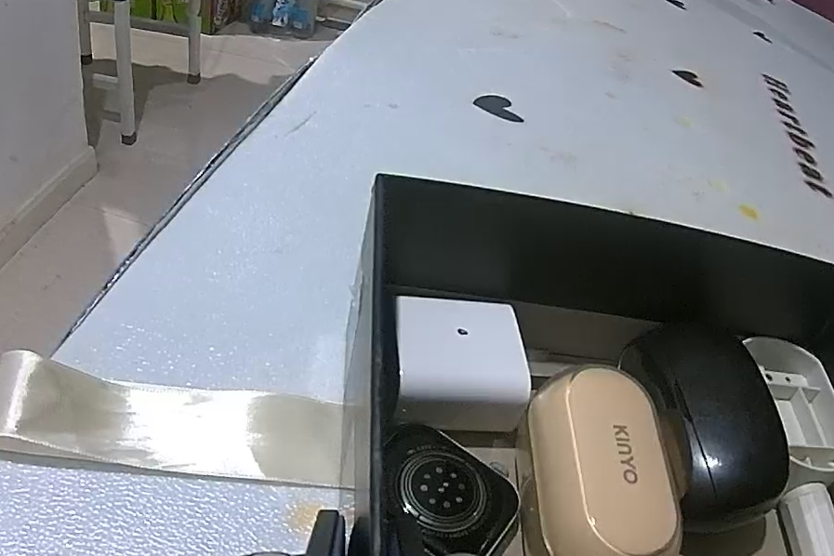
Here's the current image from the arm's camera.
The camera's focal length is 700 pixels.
**If this photo were rotated 90 degrees counterclockwise, would the white cube seen at (x=459, y=354) be above or below the tape strip?**
above

**Sweeping across the picture rightward, which of the tape strip or the white cube seen at (x=459, y=354) gets touched last?**
the white cube

**With col = int(2 * x / width), which index would the black open box seen at (x=613, y=254) get, column 0 or column 1?**
column 1

